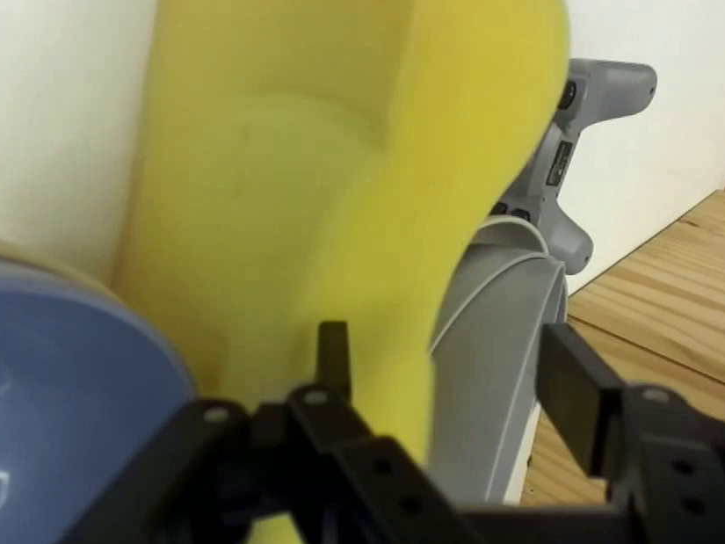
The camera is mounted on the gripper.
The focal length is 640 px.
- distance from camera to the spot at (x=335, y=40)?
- 158 millimetres.
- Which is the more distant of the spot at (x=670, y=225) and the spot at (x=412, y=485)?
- The spot at (x=670, y=225).
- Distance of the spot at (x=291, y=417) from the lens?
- 119 millimetres.
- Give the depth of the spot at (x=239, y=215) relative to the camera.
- 170 millimetres.
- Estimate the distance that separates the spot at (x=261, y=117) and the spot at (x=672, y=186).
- 643 millimetres.
